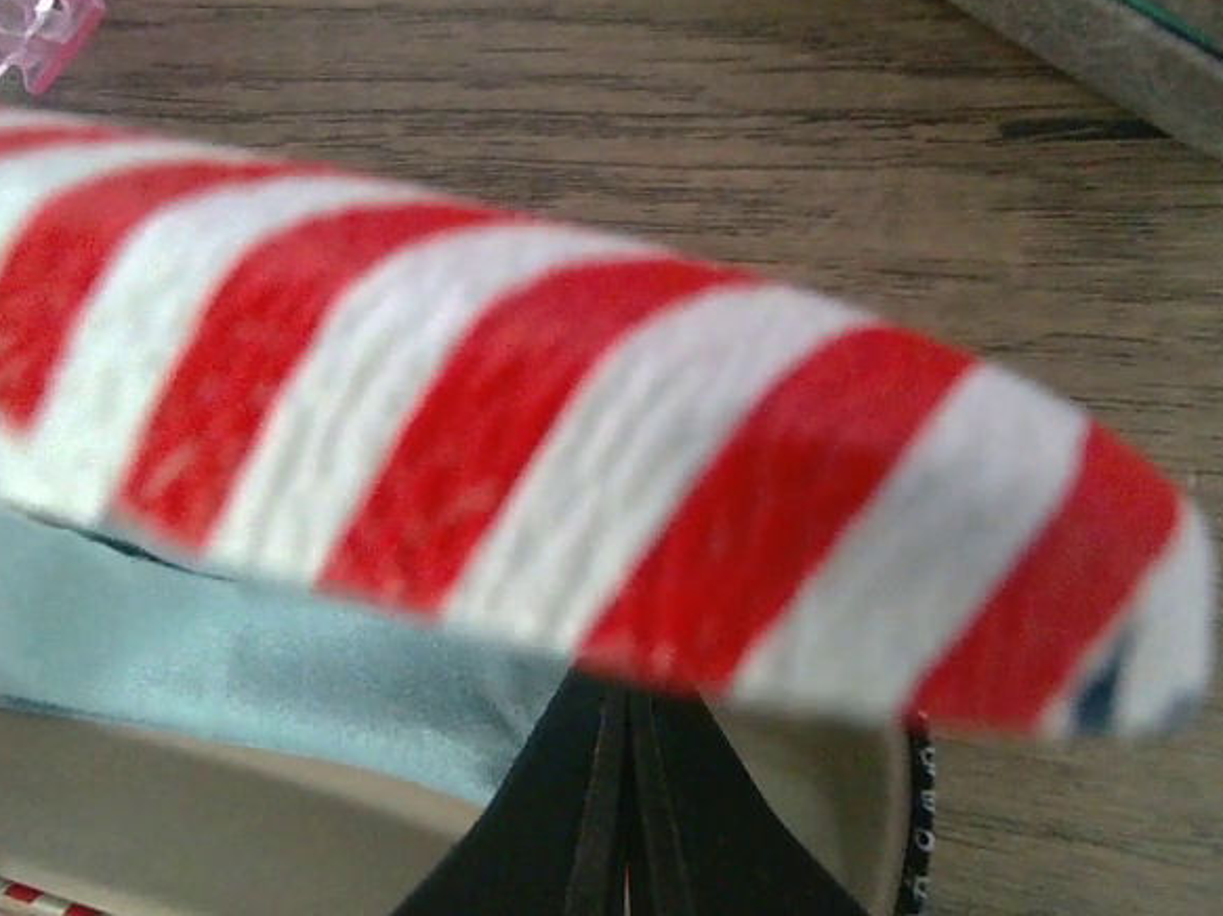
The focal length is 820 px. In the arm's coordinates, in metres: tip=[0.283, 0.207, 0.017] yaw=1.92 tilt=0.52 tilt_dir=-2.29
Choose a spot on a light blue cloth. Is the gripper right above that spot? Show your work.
Light blue cloth: at (61, 622)
Where the gripper would land: (630, 700)
Error right in the picture: about -0.084 m
Error up in the picture: about 0.004 m
Picture right, in the arm's axes = (cos(yaw), sin(yaw)) = (cos(1.92), sin(1.92)) = (-0.342, 0.940)
Picture up, in the arm's axes = (-sin(yaw), cos(yaw)) = (-0.940, -0.342)
Move = error right * picture right + error up * picture up = -0.084 * (-0.342, 0.940) + 0.004 * (-0.940, -0.342) = (0.025, -0.080) m
New position = tip + move = (0.283, 0.207) + (0.025, -0.080) = (0.308, 0.127) m
Distance to move = sqrt(0.025^2 + (-0.080)^2) = 0.084 m
Lined up (within 0.02 m)? 0.084 >= 0.02, so no
